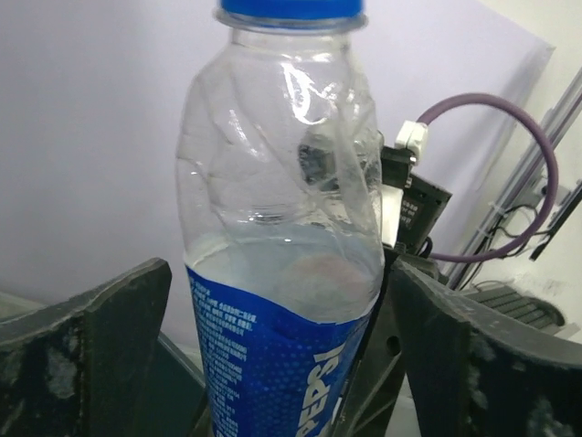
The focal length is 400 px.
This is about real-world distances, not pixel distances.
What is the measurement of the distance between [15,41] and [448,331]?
2.730 ft

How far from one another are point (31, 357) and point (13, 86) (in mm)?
806

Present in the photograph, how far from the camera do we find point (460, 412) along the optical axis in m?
0.085

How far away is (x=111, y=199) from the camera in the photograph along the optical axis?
0.780 meters

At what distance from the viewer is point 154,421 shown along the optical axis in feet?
1.366

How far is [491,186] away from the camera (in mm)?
862

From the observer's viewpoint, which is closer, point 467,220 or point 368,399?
point 368,399

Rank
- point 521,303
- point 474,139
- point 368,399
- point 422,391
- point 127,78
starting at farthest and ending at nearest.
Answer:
point 521,303 > point 474,139 > point 127,78 > point 368,399 > point 422,391

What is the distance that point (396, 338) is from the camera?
0.624 feet

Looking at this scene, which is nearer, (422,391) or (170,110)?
(422,391)

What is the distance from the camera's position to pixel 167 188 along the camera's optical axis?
2.533 feet

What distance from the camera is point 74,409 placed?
8.7 cm

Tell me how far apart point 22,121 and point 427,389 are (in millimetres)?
838

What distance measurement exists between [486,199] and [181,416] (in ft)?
2.497

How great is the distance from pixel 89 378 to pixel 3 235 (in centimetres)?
89.7

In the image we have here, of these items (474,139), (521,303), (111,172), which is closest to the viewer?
(111,172)

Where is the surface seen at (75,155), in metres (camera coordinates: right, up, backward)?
(-0.408, 0.119, -0.746)

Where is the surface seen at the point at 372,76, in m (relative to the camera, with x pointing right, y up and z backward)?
(0.154, 0.269, -0.744)

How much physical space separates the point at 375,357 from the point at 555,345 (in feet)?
0.398

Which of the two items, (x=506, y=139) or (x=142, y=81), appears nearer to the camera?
(x=142, y=81)

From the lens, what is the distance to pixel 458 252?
0.862 meters

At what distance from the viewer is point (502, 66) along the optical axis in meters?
0.771

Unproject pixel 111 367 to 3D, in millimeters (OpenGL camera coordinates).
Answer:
(-48, -40, -105)
